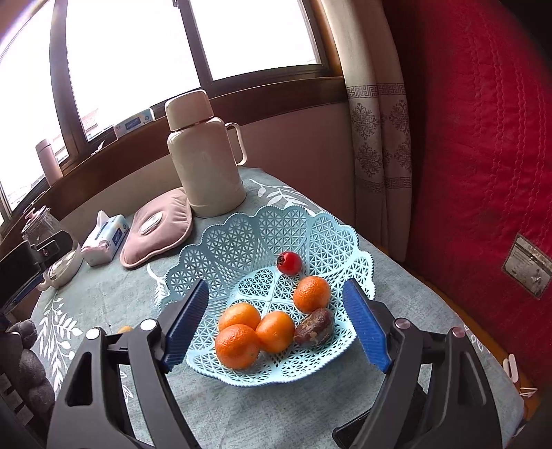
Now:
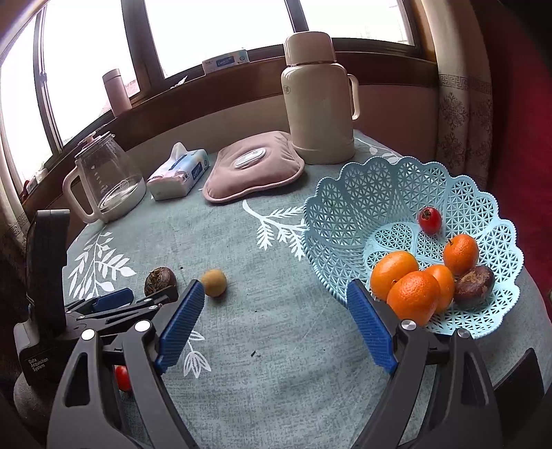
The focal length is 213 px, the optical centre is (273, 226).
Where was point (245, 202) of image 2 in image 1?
[149, 265]
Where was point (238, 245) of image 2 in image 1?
[143, 304]
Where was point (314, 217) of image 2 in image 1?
[177, 282]
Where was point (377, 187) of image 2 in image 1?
[240, 240]
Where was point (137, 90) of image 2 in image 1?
[67, 155]
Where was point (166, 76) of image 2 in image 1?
[89, 140]
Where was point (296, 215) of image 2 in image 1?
hidden
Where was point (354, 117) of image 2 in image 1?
[241, 163]
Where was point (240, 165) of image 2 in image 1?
[144, 232]
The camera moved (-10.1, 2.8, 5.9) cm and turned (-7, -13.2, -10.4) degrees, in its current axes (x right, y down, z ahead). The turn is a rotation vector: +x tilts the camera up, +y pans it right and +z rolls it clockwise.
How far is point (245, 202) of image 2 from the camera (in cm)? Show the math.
Match in image 1: (149, 265)
Lens distortion: too large to triangulate
Depth: about 30.5 cm
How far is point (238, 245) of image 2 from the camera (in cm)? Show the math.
Match in image 1: (143, 304)
Lens distortion: too large to triangulate
Depth: about 24.9 cm
